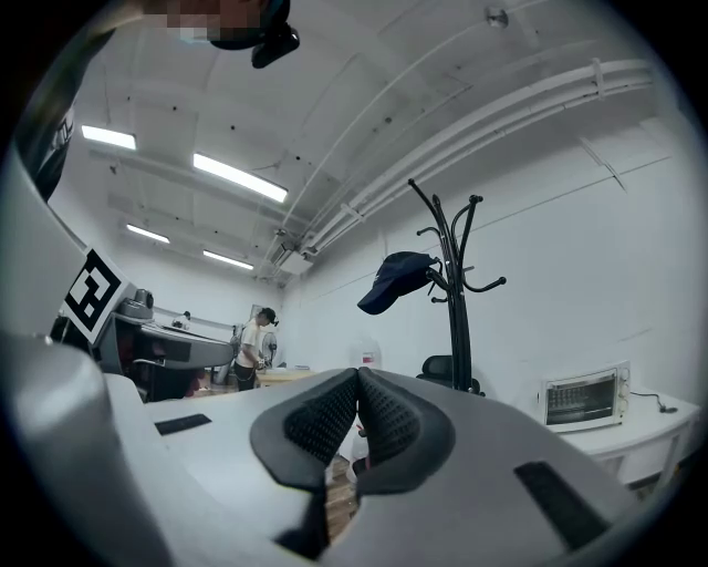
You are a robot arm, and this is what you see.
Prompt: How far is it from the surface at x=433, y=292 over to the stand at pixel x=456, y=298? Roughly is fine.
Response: 4 ft

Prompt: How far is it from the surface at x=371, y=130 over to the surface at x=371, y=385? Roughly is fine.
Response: 9 ft

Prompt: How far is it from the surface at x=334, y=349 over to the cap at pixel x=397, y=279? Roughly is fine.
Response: 7 ft

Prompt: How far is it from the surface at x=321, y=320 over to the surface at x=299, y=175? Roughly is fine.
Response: 8 ft

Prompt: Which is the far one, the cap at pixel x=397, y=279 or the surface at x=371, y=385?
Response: the cap at pixel x=397, y=279

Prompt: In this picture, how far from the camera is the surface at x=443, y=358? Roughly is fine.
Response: 4 ft

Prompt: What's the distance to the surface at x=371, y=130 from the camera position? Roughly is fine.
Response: 6 ft

